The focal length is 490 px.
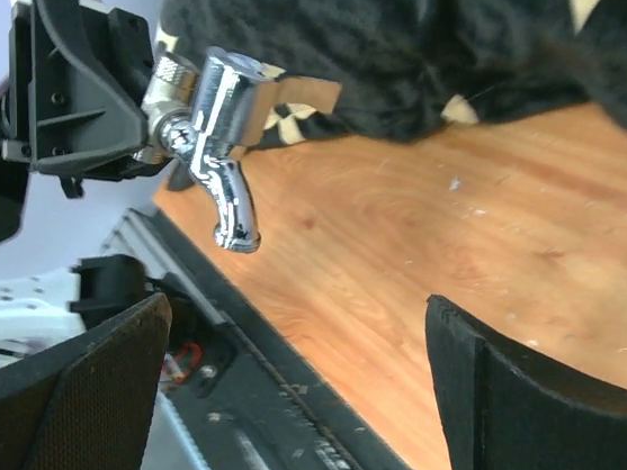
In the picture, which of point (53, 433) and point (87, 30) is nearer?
point (53, 433)

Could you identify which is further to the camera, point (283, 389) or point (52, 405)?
point (283, 389)

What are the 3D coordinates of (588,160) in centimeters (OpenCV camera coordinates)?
(22.4, -6.1, 39.1)

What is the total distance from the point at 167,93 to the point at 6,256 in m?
0.676

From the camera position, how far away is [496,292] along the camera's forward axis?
0.394 metres

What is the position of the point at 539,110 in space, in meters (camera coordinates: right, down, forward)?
(0.202, -0.111, 0.430)

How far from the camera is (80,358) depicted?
9.3 centimetres

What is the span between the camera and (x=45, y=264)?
31.19 inches

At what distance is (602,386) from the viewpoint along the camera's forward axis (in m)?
0.079

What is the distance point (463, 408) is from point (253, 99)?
0.127m

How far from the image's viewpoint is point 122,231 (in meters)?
0.822

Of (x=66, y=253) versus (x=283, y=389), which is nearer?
(x=283, y=389)

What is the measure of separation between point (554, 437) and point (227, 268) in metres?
0.565

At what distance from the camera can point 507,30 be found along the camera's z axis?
0.362 metres

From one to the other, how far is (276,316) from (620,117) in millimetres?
369

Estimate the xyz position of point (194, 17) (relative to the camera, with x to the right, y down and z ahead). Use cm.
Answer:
(-13.4, -24.5, 54.8)

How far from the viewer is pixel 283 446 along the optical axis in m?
0.460

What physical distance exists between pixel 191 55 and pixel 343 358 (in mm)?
397

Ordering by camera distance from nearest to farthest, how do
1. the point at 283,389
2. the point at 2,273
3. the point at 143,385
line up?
the point at 143,385
the point at 283,389
the point at 2,273

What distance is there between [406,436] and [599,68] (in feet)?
1.028

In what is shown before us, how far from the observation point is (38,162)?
0.828 feet

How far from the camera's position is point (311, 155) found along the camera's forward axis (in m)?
0.601

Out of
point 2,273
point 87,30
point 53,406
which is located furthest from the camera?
point 2,273
